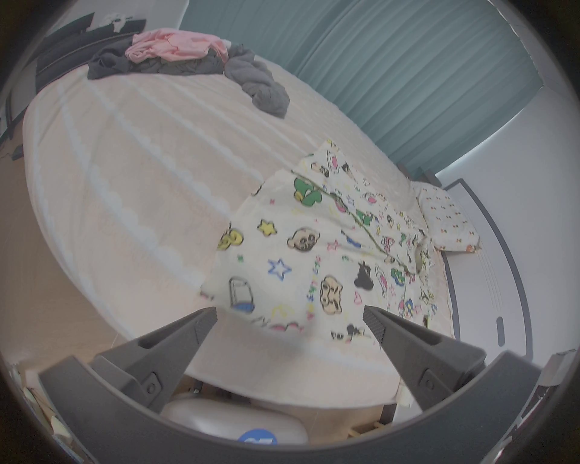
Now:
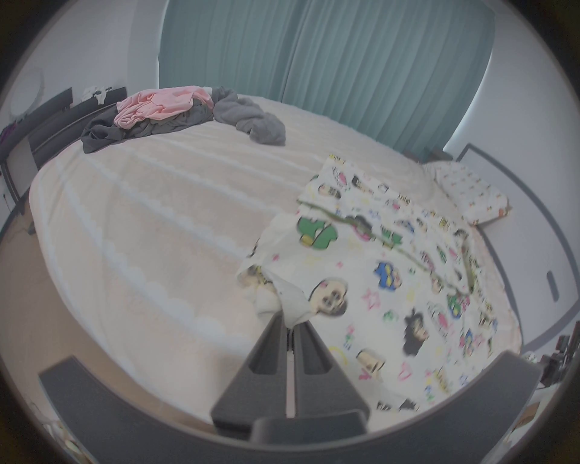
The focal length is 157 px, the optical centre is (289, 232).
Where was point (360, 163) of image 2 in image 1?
[350, 157]
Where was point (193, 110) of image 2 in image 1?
[206, 59]
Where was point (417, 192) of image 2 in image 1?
[394, 201]
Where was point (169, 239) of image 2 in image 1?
[151, 173]
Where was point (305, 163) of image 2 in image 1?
[297, 141]
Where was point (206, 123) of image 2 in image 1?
[215, 75]
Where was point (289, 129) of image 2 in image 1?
[293, 104]
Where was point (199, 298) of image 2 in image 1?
[166, 229]
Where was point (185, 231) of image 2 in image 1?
[167, 169]
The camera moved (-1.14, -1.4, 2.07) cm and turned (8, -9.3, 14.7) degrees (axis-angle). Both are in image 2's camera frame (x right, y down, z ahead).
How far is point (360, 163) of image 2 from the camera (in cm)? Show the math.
Match in image 1: (350, 157)
Lens distortion: too large to triangulate
Depth ≈ 44.1 cm
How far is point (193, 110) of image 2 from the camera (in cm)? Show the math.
Match in image 1: (206, 59)
Lens distortion: too large to triangulate
Depth ≈ 34.4 cm
